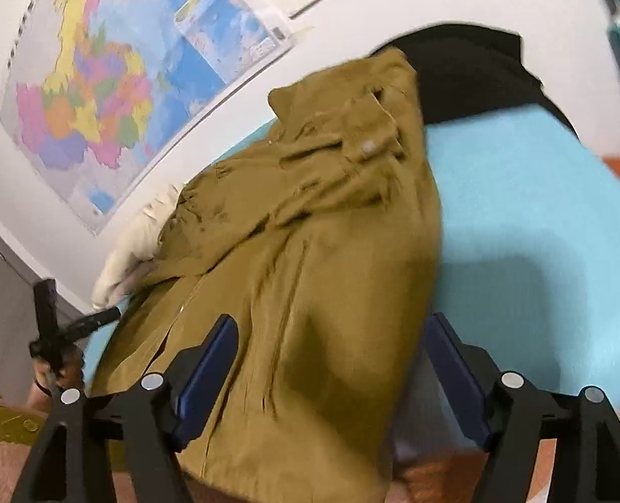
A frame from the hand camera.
Is the separation between the spot at pixel (321, 105) and the camera under 0.2 m? Answer yes or no. -> no
Estimate depth: the spot at pixel (329, 218). In m, please. Roughly is fine. Digits only. -> 0.25
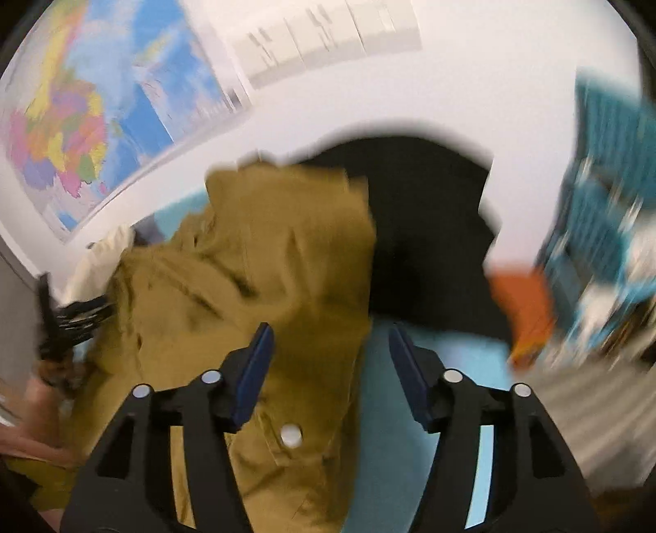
Is the separation between the spot at pixel (172, 272) and the camera under 0.2 m? Answer yes or no. -> no
Estimate depth: the spot at pixel (380, 341). In m, please. Roughly is fine. Digits only. -> 0.21
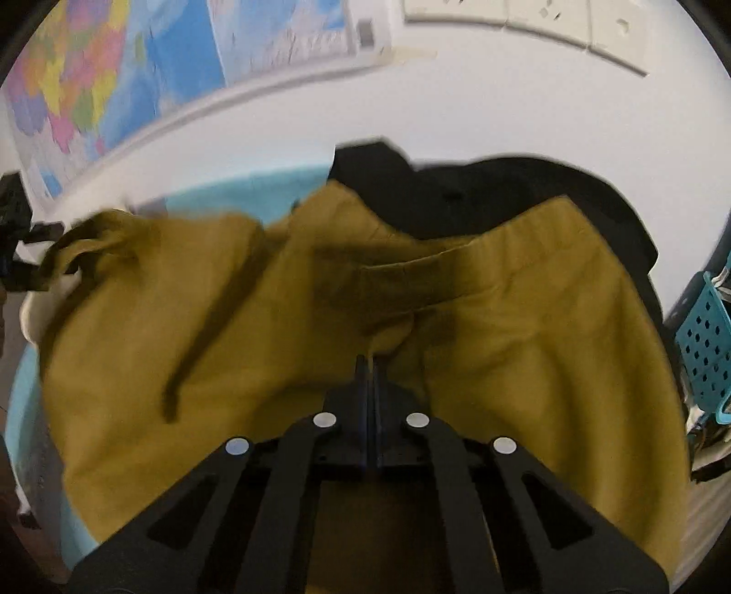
Is the separation between the spot at pixel (464, 401) and the camera under 0.2 m? Answer yes or no. -> yes
Estimate depth: the spot at pixel (444, 57). In m, please. Roughly is fine. Digits only. -> 0.19
